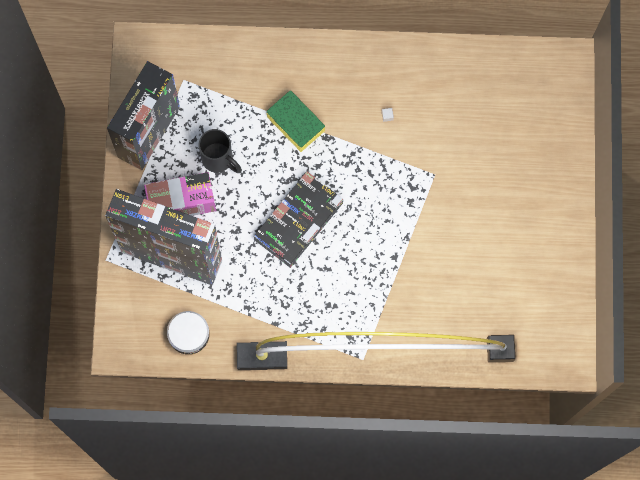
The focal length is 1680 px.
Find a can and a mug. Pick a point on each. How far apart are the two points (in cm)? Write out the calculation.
Can: at (188, 332), depth ≈ 339.8 cm
Mug: at (217, 152), depth ≈ 351.7 cm
Gap in the image plane ≈ 37.3 cm
Depth gap = 351.7 - 339.8 = 11.9 cm
Distance = sqrt(gap in the image plane^2 + depth gap^2) = sqrt(37.3^2 + 11.9^2) = 39.2 cm
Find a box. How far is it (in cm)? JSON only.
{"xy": [165, 237], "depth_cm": 315.9}
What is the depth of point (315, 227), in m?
3.446
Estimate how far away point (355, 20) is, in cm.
429.1
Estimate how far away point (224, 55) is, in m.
3.574
